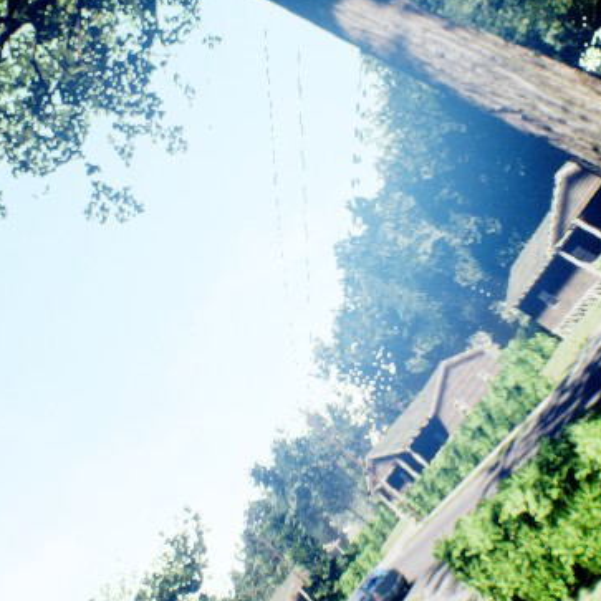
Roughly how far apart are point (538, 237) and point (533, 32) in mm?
17653

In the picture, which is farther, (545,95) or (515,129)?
(515,129)

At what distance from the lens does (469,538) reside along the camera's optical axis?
10.9m

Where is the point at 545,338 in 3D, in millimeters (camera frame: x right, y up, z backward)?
(20270, -2889, -46718)

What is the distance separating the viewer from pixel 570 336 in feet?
138

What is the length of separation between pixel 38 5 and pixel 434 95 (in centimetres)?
4623

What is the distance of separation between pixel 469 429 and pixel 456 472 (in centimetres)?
425

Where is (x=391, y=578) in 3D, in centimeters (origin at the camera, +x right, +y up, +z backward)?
(405, -1266, -2610)

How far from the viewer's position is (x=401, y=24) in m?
4.48

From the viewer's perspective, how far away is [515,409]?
32.2m

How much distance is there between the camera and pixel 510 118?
419 centimetres

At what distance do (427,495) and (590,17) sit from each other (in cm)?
4381

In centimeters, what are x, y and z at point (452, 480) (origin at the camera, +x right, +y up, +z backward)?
(1055, -1251, -3979)

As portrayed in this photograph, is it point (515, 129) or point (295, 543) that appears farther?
point (295, 543)

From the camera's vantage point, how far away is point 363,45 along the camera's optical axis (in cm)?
477

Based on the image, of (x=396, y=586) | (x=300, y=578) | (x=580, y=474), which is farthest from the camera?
(x=300, y=578)

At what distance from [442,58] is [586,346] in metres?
29.7

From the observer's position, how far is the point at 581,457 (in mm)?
7914

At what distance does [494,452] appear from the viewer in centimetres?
3299

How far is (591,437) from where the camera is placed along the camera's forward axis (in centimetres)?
777

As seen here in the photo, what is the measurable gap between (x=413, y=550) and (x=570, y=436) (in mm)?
31397

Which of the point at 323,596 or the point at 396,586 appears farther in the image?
the point at 323,596

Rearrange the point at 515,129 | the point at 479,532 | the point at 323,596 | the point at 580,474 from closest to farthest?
1. the point at 515,129
2. the point at 580,474
3. the point at 479,532
4. the point at 323,596
